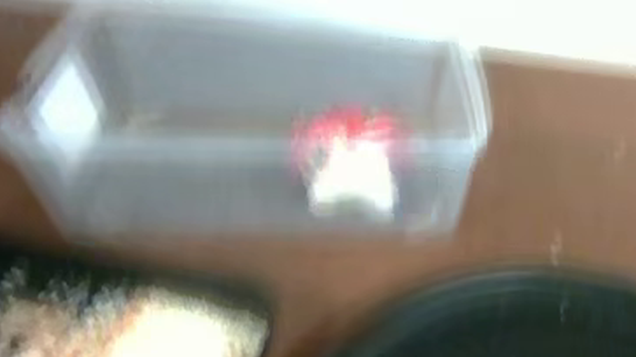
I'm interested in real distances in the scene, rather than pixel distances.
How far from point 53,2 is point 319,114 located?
1.224 ft

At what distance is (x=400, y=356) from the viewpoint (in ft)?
1.147

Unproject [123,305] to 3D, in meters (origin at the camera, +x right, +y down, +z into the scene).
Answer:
(-0.123, 0.083, 0.383)

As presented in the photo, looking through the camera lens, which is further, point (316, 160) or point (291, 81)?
point (291, 81)

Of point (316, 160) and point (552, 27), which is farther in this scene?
point (552, 27)

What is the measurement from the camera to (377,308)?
0.378 meters

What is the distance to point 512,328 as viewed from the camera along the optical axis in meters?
0.360

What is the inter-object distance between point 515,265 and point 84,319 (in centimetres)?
29.4

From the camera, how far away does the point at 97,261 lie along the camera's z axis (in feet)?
1.285

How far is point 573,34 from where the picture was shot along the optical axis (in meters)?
0.608

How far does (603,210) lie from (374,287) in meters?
0.207

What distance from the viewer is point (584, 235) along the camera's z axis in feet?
1.379

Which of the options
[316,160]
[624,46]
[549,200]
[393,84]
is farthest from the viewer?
[624,46]

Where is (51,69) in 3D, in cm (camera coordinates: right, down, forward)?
(-18.7, -7.7, 44.5)

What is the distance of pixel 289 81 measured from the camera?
0.538 m

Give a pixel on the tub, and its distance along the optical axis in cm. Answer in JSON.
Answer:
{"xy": [228, 98], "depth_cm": 55.3}

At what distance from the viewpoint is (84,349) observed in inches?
14.18

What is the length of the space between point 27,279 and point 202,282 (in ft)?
0.404
